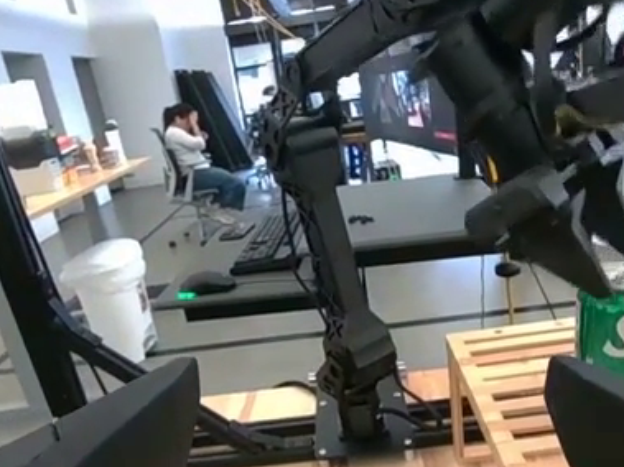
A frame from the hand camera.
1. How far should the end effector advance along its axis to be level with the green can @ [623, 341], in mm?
The green can @ [623, 341]: 242 mm.
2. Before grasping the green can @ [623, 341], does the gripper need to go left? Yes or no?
No
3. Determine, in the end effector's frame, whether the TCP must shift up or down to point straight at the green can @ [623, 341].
Go down.
